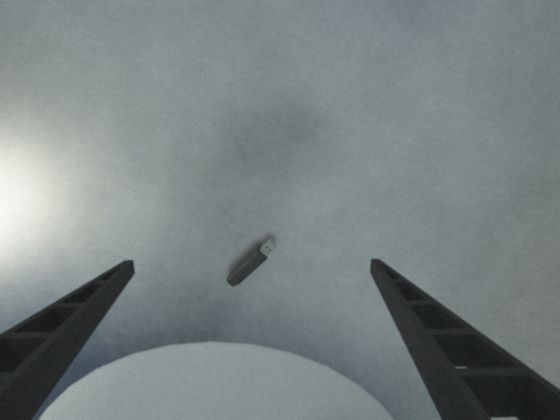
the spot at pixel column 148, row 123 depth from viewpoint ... 10.1 inches
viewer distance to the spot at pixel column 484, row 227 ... 11.3 inches
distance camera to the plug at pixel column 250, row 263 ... 11.0 inches
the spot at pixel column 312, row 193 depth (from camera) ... 10.8 inches
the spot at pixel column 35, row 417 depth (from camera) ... 13.5 inches
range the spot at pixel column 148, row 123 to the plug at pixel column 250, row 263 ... 5.2 inches
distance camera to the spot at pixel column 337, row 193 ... 10.9 inches
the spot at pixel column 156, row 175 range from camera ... 10.6 inches
